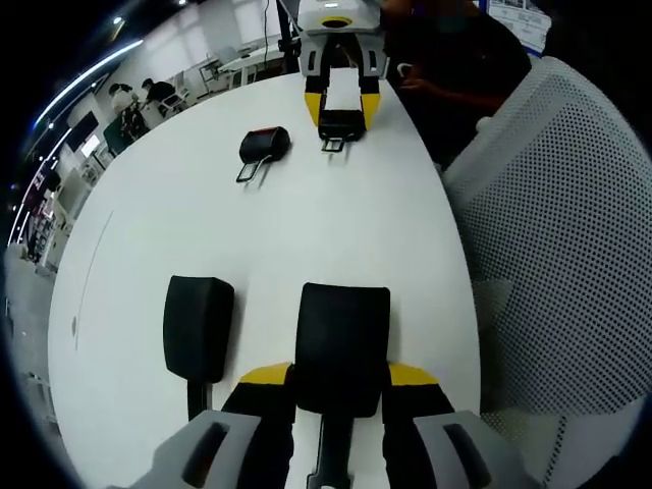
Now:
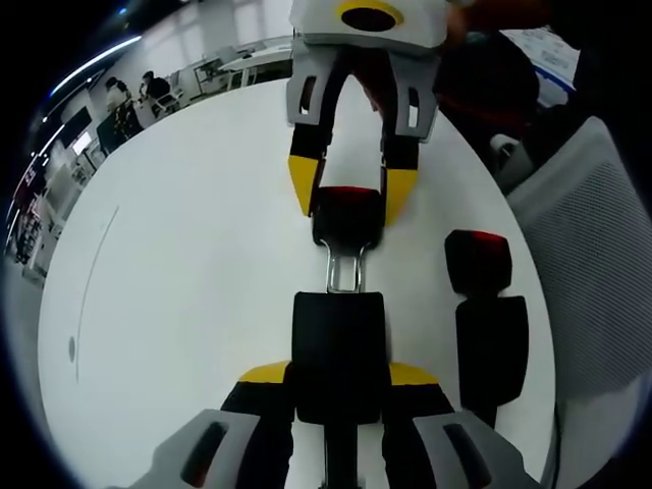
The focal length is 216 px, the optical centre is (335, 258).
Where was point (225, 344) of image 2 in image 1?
[153, 303]
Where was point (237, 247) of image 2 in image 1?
[173, 231]
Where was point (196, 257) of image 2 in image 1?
[150, 240]
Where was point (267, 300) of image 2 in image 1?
[180, 271]
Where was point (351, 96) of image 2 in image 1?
hidden
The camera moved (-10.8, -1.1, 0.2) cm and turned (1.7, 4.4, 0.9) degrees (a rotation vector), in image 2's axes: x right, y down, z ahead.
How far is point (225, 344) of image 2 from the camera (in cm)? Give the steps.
In image 1: (153, 303)
Lens distortion: too large to triangulate
Depth: about 13.3 cm
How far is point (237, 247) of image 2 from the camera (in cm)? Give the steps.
In image 1: (173, 231)
Lens distortion: too large to triangulate
Depth: about 17.0 cm
